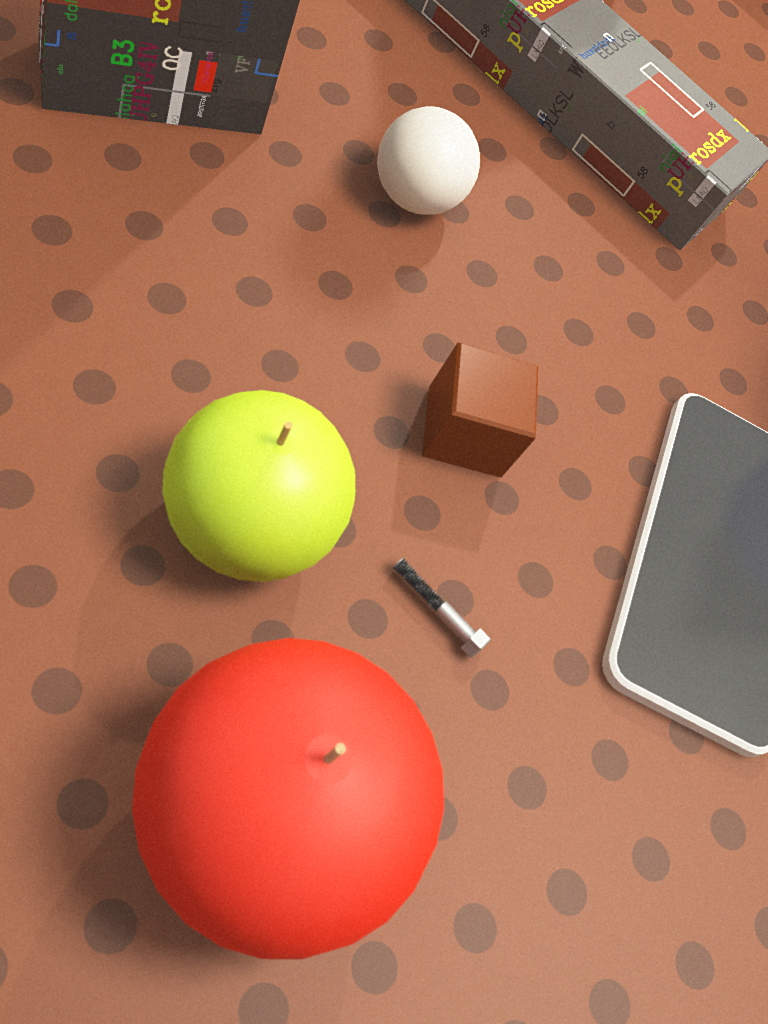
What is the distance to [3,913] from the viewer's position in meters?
0.277

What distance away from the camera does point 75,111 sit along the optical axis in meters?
0.408

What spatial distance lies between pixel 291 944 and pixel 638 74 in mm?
407

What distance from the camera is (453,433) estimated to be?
37.2 cm

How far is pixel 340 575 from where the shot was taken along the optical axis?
0.355m

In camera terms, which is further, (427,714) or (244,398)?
(427,714)

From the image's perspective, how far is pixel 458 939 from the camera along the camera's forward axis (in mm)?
313

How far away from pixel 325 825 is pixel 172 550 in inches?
5.08

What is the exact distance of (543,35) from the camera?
1.544ft

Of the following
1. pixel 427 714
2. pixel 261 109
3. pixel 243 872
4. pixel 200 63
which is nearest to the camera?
pixel 243 872

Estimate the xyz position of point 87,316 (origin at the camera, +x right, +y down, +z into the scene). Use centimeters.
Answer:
(-10.6, -7.0, 36.9)

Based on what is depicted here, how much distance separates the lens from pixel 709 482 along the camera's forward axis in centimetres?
41.9

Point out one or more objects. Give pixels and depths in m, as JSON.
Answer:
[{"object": "block", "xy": [481, 411], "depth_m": 0.365}]

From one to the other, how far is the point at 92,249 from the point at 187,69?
8.2cm

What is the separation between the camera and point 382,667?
345mm

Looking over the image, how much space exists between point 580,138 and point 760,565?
0.728 ft

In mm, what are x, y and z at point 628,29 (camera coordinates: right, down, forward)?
(116, -230, 490)

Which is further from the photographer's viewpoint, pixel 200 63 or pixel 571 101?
pixel 571 101
